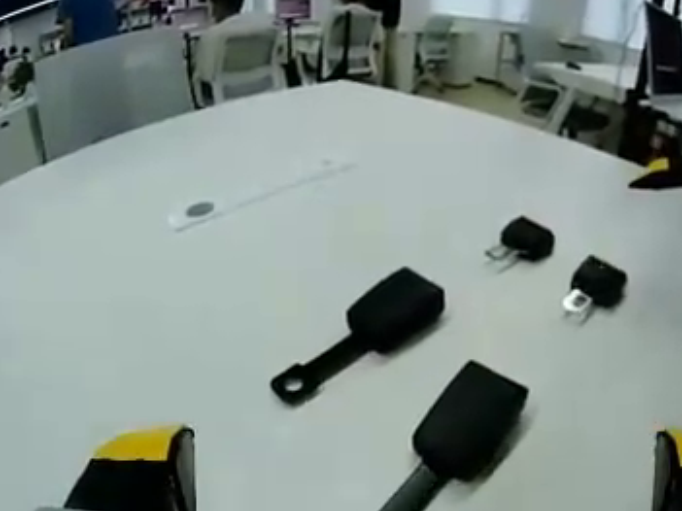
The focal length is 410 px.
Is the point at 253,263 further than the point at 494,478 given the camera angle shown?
Yes

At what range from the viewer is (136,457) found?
0.083 m

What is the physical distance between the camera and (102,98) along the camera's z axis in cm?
89.3

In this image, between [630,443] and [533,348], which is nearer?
[630,443]

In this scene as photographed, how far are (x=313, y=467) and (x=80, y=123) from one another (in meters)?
1.033

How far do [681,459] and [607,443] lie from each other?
0.652 feet

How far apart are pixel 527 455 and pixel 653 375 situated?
0.139 metres

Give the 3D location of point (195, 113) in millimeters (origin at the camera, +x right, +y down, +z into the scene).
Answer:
(-379, -345, 950)

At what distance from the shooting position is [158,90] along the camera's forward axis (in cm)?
97.6

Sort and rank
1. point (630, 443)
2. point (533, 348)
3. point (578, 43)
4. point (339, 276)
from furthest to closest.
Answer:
1. point (578, 43)
2. point (339, 276)
3. point (533, 348)
4. point (630, 443)

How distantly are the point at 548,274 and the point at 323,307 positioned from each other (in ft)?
0.739

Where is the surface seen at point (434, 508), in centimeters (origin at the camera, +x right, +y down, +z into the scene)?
(4.8, 15.1, 20.7)

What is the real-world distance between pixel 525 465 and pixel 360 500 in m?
0.106

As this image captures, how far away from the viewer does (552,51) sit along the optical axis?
215.1cm

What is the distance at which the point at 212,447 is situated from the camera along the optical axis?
250mm

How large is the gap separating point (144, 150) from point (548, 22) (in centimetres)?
418.1

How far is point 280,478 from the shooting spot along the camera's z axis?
9.09 inches

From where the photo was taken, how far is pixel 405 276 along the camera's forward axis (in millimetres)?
340

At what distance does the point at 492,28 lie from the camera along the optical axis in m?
3.778

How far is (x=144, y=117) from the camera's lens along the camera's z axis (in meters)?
0.975

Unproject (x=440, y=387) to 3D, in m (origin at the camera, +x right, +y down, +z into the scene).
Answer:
(0.069, 0.097, 0.281)

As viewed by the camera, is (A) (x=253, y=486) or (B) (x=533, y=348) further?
(B) (x=533, y=348)

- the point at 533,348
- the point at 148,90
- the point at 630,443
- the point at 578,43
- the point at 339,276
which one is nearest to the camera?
the point at 630,443
